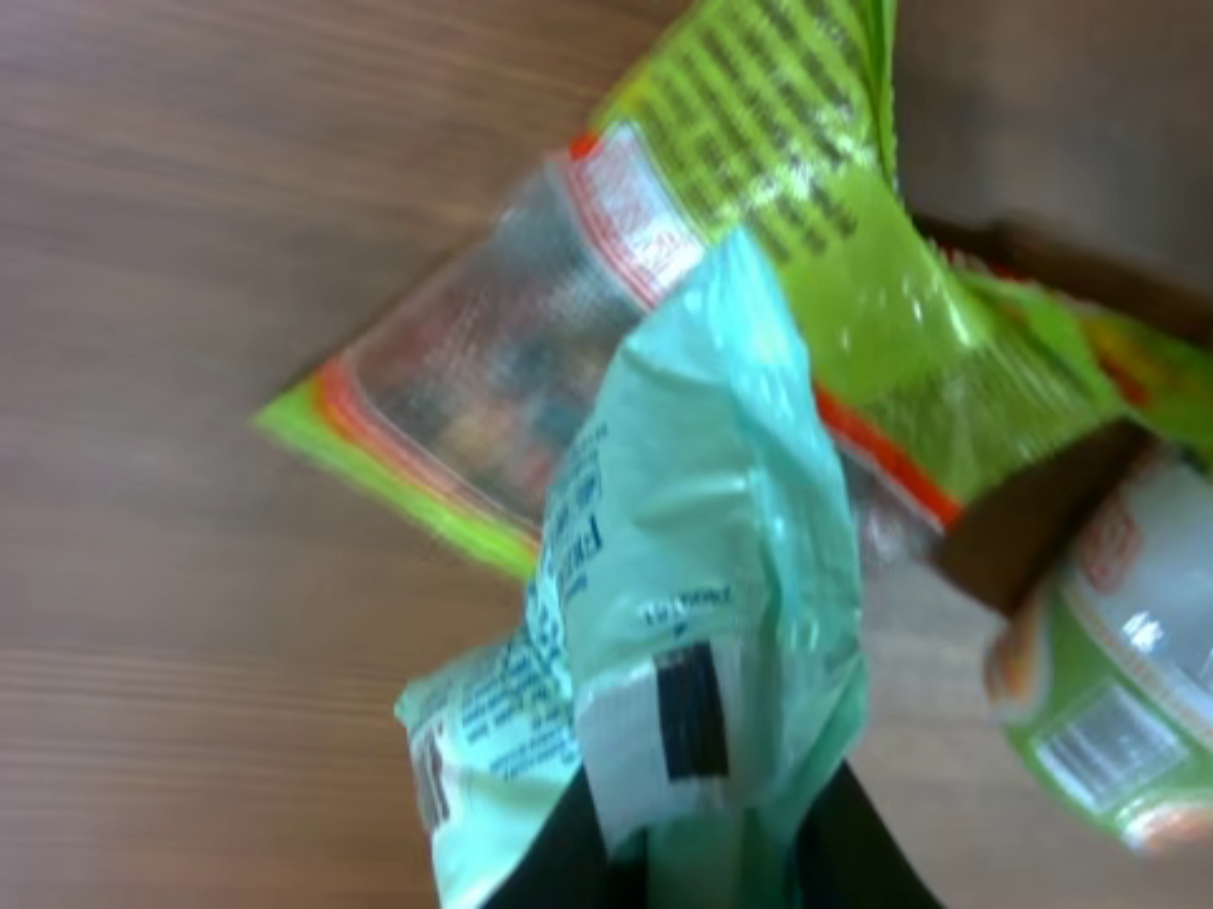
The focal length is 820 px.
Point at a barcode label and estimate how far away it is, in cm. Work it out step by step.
Pixel: (1110, 748)
Opposite edges: (1079, 711), (1139, 789)
Apparent size = √((1139 - 1079)² + (789 - 711)²) = 98 px
True size ≈ 2.2 cm
Depth = focal length × true size / apparent size = 820 × 2.2 / 98 = 18.4 cm
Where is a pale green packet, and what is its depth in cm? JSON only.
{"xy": [683, 665], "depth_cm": 6.8}
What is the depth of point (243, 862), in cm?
27.5
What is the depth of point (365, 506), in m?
0.21
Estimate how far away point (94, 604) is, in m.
0.21
